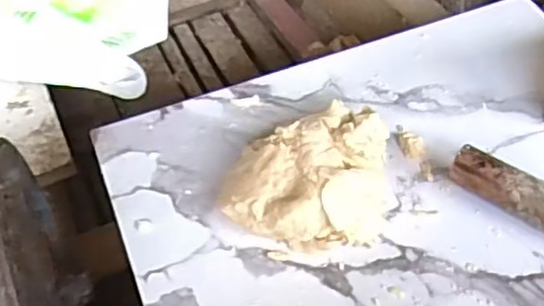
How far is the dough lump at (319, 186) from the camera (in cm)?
53.5
